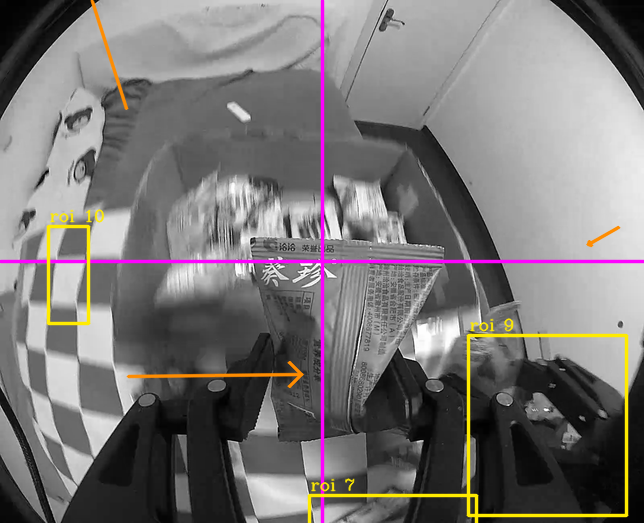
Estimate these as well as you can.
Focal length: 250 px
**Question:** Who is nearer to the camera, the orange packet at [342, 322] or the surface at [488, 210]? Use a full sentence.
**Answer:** For the orange packet at [342, 322] versus the surface at [488, 210], closer to the camera is the orange packet at [342, 322].

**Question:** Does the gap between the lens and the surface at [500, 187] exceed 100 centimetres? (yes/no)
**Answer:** yes

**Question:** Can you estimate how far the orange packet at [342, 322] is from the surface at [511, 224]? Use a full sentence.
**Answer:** The surface at [511, 224] and the orange packet at [342, 322] sit about 180.8 centimetres from each other.

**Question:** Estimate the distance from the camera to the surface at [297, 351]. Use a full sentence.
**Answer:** The surface at [297, 351] sits 9.6 centimetres from the camera.

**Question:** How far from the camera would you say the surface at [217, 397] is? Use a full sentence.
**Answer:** The estimated depth of the surface at [217, 397] from the camera is 6.5 centimetres.

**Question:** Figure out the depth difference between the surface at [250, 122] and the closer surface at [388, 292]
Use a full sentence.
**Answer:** The depth of the surface at [250, 122] exceeds that of the surface at [388, 292] by 75.5 centimetres.

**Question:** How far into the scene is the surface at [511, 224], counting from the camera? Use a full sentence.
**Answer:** The camera depth at the surface at [511, 224] is 131.1 centimetres.

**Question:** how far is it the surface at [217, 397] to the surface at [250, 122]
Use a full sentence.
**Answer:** The real-world distance between the surface at [217, 397] and the surface at [250, 122] is approximately 104.2 centimetres.

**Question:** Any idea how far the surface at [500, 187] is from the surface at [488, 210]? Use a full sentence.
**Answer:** The estimated distance from the surface at [488, 210] to the surface at [500, 187] is 21.0 centimetres.

